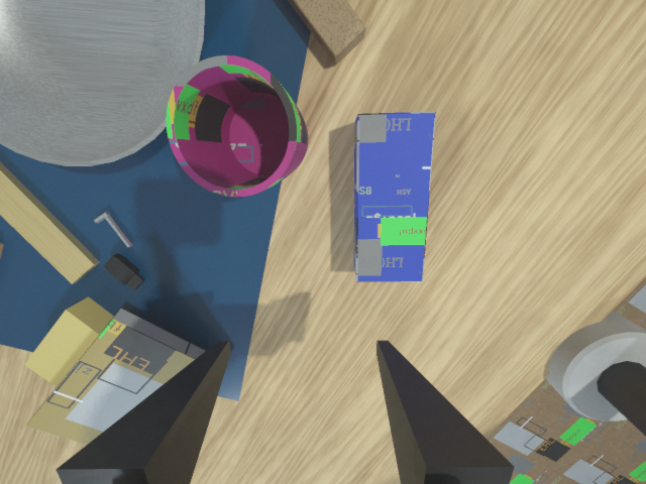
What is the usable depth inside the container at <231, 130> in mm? 73 mm
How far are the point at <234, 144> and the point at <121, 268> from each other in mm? 149 mm
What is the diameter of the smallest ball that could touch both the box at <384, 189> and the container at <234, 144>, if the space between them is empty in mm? 33 mm
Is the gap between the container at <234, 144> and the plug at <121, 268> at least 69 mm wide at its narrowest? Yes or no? yes
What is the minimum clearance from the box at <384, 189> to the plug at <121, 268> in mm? 186 mm
